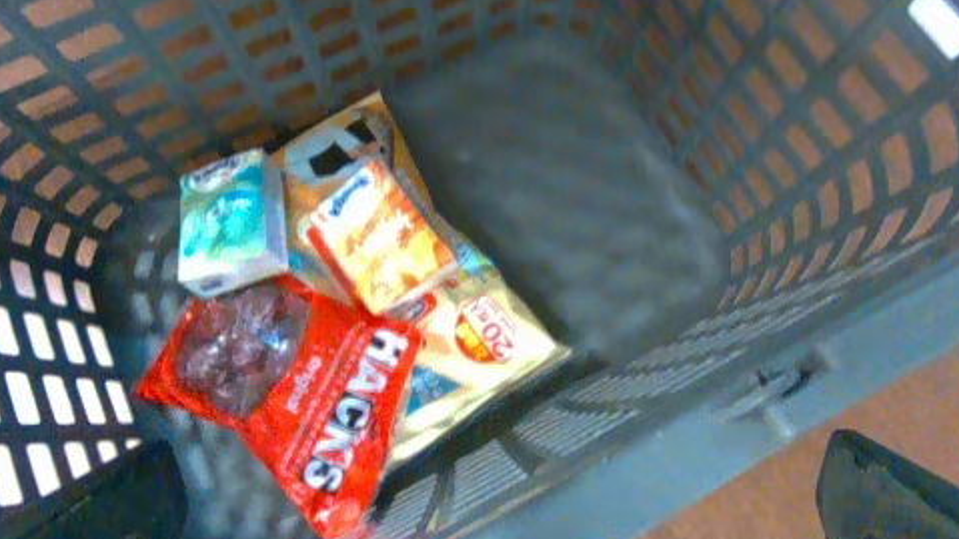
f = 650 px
**Question:** Give me the width of the blue-green tissue pack, please. In m, please.
**Answer:** 0.054

**Question:** Quick one: depth of the blue-green tissue pack, in m?
**Answer:** 0.352

**Question:** Let me know the depth of the grey basket. In m, please.
**Answer:** 0.323

